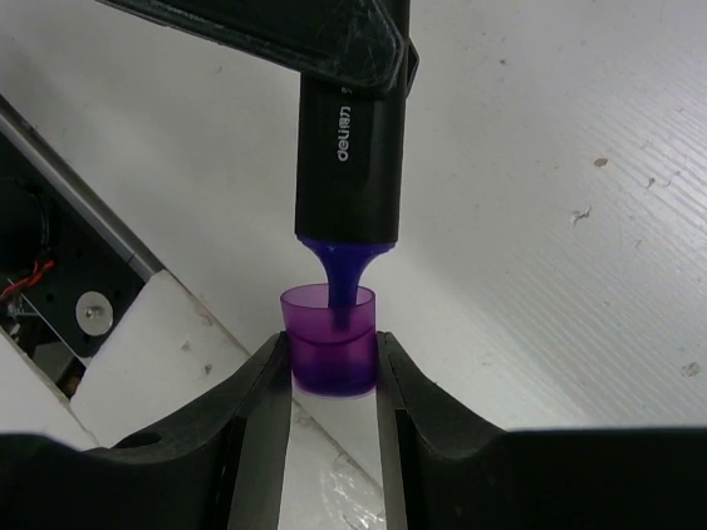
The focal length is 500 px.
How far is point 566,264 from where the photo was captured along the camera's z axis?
249 mm

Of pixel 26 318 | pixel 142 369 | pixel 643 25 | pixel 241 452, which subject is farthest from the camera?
pixel 26 318

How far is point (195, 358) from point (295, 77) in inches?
7.11

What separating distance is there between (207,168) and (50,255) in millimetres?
130

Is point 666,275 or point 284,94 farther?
point 284,94

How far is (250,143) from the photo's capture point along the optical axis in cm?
29.6

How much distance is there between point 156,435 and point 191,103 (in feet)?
0.890

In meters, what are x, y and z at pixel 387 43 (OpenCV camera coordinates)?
(0.007, -0.048, 0.109)

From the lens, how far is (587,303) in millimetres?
247

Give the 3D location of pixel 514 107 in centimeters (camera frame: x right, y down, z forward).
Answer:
(8.2, -8.0, 25.4)

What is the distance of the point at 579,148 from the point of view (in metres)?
0.246

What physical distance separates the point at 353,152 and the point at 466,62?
0.170 m

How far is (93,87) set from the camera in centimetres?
32.7

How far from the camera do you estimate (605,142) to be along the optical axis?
0.242 m

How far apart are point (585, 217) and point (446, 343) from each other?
95 mm

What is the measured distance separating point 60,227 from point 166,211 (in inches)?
3.22

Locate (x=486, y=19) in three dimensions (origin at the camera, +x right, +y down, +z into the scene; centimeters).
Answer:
(6.8, -12.6, 25.6)

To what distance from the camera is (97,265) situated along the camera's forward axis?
326 mm

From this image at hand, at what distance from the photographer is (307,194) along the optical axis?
126mm

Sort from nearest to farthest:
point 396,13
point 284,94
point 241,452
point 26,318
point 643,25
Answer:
point 241,452 → point 396,13 → point 643,25 → point 284,94 → point 26,318

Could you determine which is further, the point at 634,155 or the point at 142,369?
the point at 142,369

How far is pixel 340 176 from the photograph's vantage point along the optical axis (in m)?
0.123

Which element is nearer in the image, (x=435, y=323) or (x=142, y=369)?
(x=435, y=323)
